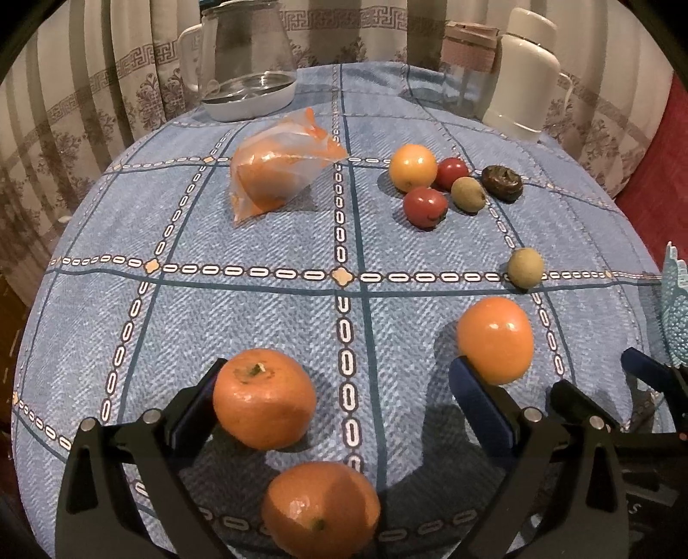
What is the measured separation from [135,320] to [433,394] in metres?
0.167

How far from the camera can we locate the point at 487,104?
12.48 inches

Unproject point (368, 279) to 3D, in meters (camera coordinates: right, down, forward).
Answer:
(0.015, -0.002, 0.147)

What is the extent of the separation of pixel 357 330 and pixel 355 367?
0.019 meters

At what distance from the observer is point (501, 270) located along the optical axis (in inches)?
6.05

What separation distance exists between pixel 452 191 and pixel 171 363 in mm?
218

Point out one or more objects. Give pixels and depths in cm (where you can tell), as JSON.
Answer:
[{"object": "yellow-orange fruit", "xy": [413, 167], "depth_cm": 17.4}, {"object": "tangerine", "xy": [264, 397], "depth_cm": 7.9}, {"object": "white thermos", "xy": [525, 74]}, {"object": "smooth orange fruit", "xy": [495, 339], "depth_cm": 9.5}, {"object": "glass jar", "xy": [468, 61]}, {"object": "dark wrinkled fruit", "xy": [501, 182], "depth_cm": 19.1}]

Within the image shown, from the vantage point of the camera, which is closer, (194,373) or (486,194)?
(194,373)

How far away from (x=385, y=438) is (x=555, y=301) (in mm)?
146

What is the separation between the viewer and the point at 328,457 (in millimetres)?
91

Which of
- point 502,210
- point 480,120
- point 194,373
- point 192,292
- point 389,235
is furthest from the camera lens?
point 480,120

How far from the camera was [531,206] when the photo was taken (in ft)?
0.653

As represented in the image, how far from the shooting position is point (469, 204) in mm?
177

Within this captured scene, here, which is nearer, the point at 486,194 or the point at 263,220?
the point at 263,220

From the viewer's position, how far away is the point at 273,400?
8.0 centimetres

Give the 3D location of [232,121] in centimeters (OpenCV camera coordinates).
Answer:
(-15.7, -23.2, 30.6)

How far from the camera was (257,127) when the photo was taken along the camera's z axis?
0.879 feet

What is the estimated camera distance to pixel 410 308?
13.6cm
